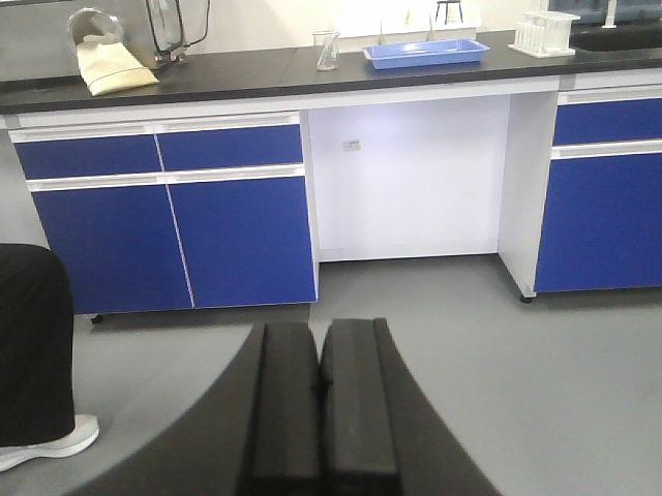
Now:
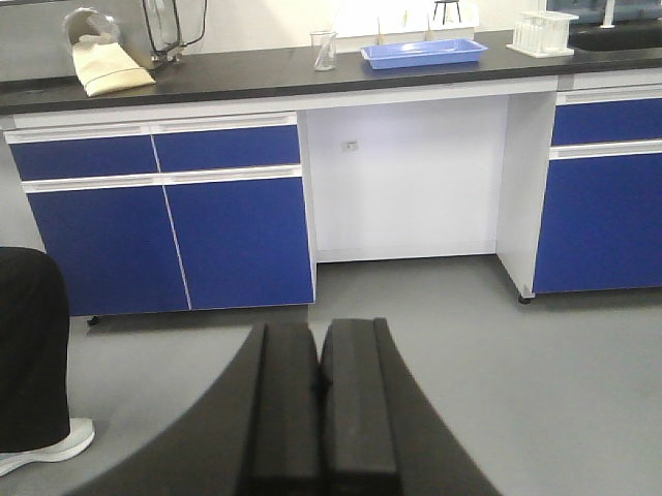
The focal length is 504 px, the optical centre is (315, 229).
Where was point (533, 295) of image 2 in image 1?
[534, 294]
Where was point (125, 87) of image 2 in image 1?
[129, 86]
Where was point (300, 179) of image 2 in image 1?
[303, 178]
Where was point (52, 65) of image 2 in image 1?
[56, 65]
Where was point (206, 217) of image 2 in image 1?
[209, 216]
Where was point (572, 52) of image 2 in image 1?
[573, 52]
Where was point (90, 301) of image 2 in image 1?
[93, 298]
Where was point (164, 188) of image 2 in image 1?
[168, 187]
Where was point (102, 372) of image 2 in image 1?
[106, 370]
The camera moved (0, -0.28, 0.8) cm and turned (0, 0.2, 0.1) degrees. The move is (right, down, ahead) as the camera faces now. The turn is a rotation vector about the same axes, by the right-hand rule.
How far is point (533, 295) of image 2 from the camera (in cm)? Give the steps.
Match in image 1: (534, 294)
Lens distortion: small
With the camera's turn undone = (534, 294) rotated by (0, -0.2, -0.1) degrees = (532, 294)
Parallax in x = 532 - 533 = -1 px, too small to triangulate
Depth by eye ~ 154.5 cm
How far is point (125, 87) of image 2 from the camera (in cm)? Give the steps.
Match in image 1: (129, 86)
Lens distortion: small
With the camera's turn undone = (129, 86) rotated by (0, -0.2, -0.1) degrees = (127, 86)
Parallax in x = 127 - 125 = 2 px, too small to triangulate
Depth by eye ~ 136.4 cm
